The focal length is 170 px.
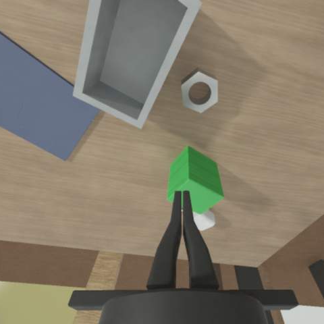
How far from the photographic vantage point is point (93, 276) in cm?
128.8

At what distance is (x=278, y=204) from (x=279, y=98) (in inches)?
7.13

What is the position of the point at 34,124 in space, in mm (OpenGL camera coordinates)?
(-141, 43, -213)

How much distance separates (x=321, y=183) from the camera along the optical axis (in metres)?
0.23

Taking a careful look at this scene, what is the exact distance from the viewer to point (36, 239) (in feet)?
1.33

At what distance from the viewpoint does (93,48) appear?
0.13m

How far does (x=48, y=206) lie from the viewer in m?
0.32

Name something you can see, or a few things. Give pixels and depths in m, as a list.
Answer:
- nut (206, 99): 0.162 m
- block (196, 180): 0.171 m
- tray (130, 53): 0.155 m
- tile (28, 96): 0.193 m
- plug (204, 219): 0.265 m

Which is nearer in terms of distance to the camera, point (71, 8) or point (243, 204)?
point (71, 8)

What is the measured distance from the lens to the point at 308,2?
118mm

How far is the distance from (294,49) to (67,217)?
1.323 feet

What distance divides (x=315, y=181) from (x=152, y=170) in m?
0.23

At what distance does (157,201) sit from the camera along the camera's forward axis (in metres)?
0.29

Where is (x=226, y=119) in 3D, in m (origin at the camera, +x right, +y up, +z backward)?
(0.073, 0.047, -0.184)

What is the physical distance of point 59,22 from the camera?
0.497 ft

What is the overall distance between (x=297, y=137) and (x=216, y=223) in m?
0.20

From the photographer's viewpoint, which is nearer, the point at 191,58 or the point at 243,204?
the point at 191,58
